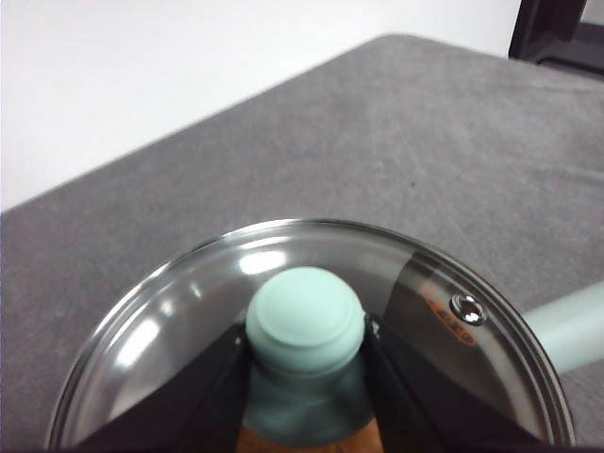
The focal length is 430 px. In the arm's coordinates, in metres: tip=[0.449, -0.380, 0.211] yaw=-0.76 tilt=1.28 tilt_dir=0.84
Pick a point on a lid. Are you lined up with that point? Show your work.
Lid: pixel (428, 297)
Where the gripper would land if lowered straight down: (312, 330)
Offset right in the image ~ 0.046 m
Offset up in the image ~ 0.043 m
Image right, in the arm's axes = (cos(yaw), sin(yaw)) = (cos(-0.76), sin(-0.76)) = (0.725, -0.689)
Image up, in the arm's axes = (-sin(yaw), cos(yaw)) = (0.689, 0.725)
Move = offset right * image right + offset up * image up = 0.046 * (0.725, -0.689) + 0.043 * (0.689, 0.725) = (0.063, -0.001) m
Target = tip + move = (0.449, -0.380) + (0.063, -0.001) = (0.512, -0.381) m
Distance to move = sqrt(0.063**2 + (-0.001)**2) = 0.063 m
Lined up (within 0.02 m)? 0.063 >= 0.02, so no
